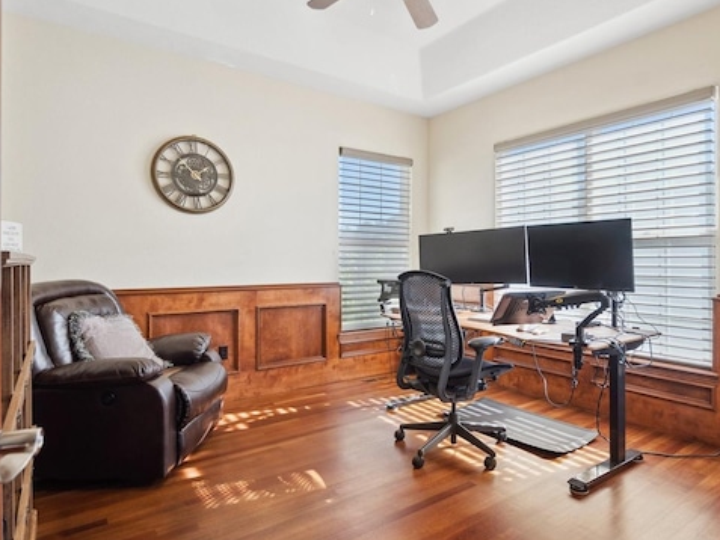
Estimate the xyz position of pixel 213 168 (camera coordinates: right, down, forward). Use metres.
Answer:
(-1.12, -0.80, 3.75)

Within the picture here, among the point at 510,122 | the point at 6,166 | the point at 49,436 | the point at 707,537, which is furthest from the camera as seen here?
the point at 510,122

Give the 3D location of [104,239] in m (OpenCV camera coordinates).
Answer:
(-1.74, -0.22, 3.42)

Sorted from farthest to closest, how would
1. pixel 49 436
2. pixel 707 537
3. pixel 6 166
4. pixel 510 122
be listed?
1. pixel 510 122
2. pixel 6 166
3. pixel 49 436
4. pixel 707 537

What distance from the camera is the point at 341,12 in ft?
11.9

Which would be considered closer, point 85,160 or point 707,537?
point 707,537

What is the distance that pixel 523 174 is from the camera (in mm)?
3883

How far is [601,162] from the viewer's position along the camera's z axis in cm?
327

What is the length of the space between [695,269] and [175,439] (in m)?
3.21

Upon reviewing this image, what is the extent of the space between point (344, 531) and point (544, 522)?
851 millimetres

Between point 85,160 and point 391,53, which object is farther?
point 391,53

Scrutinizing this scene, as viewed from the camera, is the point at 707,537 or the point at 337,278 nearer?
the point at 707,537

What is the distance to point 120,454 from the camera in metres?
2.42

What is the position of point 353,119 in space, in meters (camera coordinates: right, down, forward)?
(-0.04, -1.42, 4.40)

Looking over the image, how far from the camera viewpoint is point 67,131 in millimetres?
3297

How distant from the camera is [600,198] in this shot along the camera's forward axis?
3294 millimetres

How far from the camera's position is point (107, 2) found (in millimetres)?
3028

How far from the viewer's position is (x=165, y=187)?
11.8 feet

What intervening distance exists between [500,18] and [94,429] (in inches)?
146

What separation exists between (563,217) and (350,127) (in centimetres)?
211

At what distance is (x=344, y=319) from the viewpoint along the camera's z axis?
175 inches

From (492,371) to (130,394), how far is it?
190 cm

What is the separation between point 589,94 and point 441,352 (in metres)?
2.29
